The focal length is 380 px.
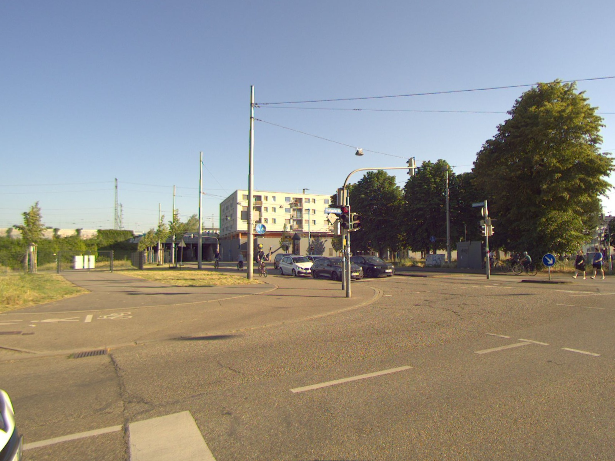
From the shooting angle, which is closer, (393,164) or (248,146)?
(393,164)

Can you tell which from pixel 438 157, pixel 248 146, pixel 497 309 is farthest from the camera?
pixel 438 157

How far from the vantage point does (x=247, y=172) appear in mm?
21387

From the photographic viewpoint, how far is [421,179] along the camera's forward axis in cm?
4868

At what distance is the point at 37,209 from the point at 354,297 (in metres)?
31.1

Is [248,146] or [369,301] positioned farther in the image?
[248,146]

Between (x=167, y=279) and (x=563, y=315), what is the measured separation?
704 inches

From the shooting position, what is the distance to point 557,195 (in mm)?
31155

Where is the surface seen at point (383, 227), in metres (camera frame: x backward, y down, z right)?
(-54.67, -0.40, 11.14)

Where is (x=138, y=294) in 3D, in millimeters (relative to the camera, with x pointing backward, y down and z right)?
(-13661, 2143, -5892)

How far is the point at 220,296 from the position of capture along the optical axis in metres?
12.7

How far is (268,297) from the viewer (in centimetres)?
1257

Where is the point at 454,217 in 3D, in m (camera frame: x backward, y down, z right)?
(-50.04, -1.72, 19.93)

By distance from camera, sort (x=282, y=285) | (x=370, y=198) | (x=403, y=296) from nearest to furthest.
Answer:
(x=403, y=296) < (x=282, y=285) < (x=370, y=198)

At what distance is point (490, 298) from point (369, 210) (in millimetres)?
44985

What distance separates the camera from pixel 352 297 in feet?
41.1

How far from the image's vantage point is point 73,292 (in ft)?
48.0

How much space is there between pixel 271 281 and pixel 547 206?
27111 mm

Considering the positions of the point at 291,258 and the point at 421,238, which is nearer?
the point at 291,258

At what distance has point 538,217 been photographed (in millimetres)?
29290

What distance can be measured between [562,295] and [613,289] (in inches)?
114

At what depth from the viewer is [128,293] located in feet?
45.6

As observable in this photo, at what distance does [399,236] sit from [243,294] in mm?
48148
